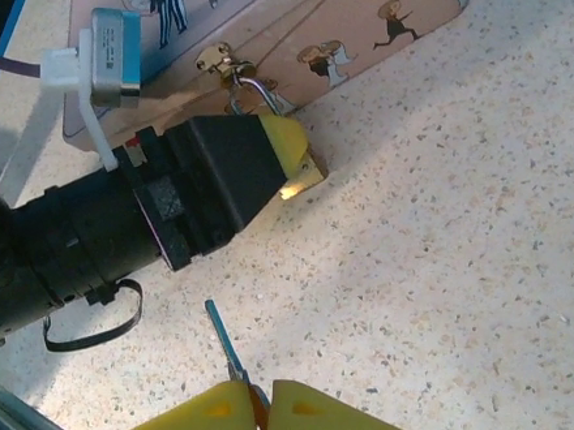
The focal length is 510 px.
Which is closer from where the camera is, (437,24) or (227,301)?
(437,24)

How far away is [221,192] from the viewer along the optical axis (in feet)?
0.791

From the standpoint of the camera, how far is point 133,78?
247 millimetres

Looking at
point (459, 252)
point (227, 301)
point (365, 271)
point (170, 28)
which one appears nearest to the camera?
point (459, 252)

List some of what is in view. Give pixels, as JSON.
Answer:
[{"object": "key", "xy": [225, 340]}]

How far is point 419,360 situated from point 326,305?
0.185 feet

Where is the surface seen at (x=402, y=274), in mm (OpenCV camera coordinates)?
(56, 29, 254)

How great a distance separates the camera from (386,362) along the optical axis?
0.244 metres

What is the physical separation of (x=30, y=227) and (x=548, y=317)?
0.223 m

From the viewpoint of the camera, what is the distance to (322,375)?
10.21 inches

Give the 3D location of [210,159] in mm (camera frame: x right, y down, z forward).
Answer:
(-36, -26, 238)

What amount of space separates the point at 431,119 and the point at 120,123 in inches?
6.92

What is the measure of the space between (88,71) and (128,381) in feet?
0.677

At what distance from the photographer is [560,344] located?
0.207 m

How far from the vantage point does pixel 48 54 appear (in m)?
0.247

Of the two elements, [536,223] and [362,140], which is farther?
[362,140]

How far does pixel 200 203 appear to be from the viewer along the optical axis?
0.794 ft

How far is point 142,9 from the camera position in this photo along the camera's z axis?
30.9 cm
